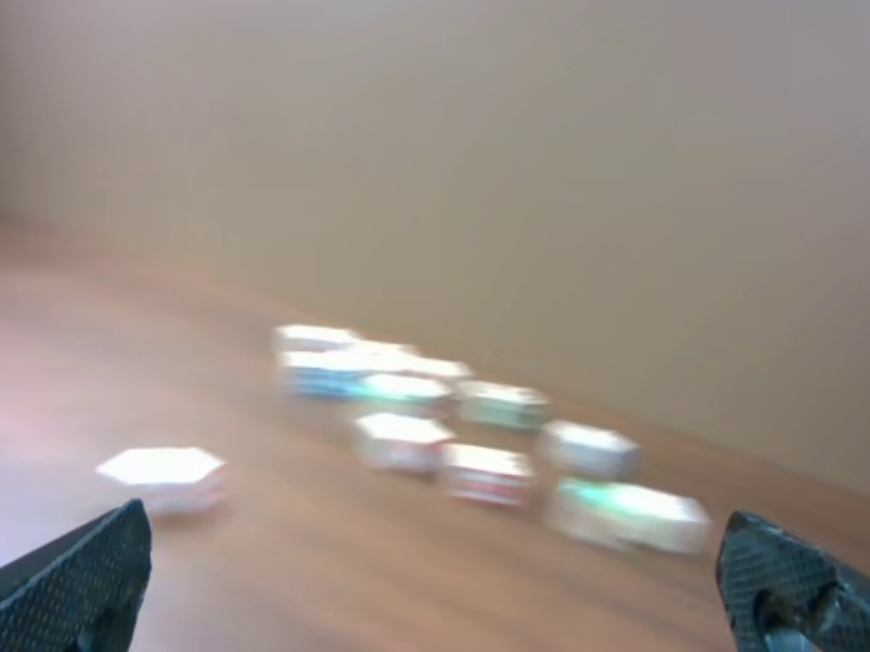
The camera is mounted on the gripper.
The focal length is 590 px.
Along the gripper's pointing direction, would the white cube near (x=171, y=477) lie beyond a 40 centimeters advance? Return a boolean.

false

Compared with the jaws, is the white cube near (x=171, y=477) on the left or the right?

left

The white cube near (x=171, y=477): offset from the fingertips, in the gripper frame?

left by 16.5 centimeters; down by 16.5 centimeters; forward by 21.6 centimeters

